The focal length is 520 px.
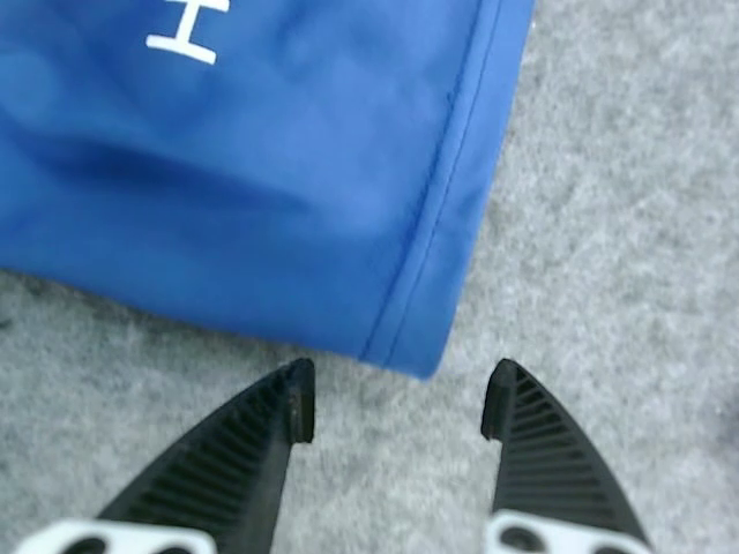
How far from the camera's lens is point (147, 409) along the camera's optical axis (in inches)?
5.86

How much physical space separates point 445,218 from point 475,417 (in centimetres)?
5.6

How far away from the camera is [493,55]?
0.436 feet

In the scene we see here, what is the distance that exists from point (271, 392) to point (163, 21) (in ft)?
0.308

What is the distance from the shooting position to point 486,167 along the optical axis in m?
0.133

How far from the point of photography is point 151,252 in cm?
13.4

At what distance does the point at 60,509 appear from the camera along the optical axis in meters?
0.149

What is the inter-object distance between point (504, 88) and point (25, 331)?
0.146 m

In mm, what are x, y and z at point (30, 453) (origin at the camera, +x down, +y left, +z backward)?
(52, 94, -149)

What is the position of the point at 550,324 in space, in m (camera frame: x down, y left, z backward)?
(0.015, -0.052, -0.144)

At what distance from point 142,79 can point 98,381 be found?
0.083 meters

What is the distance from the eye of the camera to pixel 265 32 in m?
0.131

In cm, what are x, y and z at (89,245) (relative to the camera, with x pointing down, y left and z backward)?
(-0.6, 6.9, -13.4)

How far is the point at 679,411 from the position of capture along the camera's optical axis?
0.144 meters

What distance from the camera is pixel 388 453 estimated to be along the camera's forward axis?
0.482 feet

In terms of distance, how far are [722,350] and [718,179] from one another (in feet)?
0.152

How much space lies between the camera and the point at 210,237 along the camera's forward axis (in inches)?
5.24

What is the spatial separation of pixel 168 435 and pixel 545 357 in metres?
0.108
